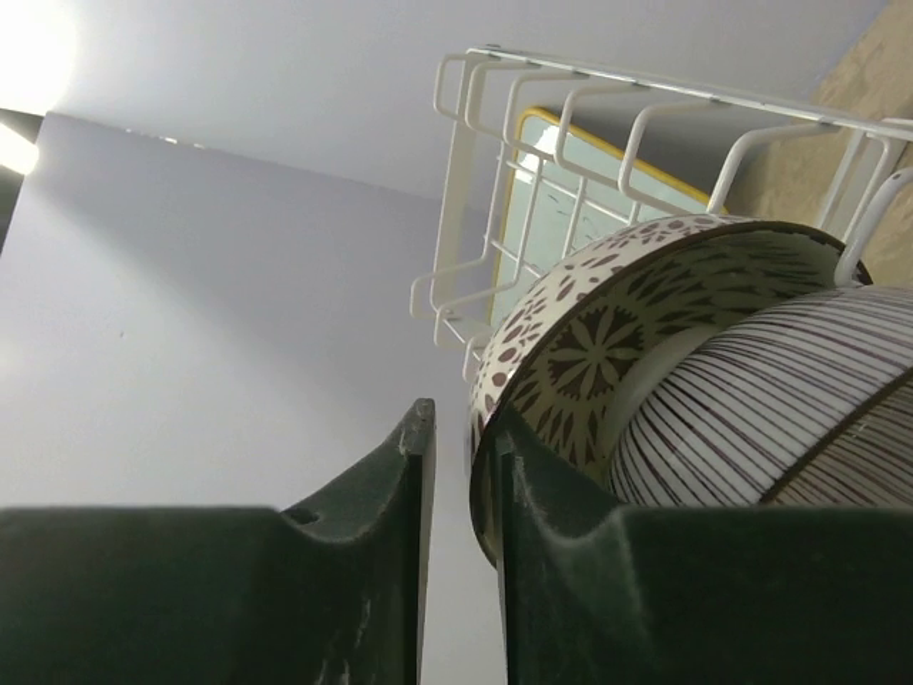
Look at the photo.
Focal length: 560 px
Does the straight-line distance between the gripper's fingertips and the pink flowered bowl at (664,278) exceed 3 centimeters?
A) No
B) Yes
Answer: B)
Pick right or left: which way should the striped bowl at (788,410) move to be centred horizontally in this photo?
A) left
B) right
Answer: A)
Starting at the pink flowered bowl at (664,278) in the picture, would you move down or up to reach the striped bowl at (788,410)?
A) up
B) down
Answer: B)
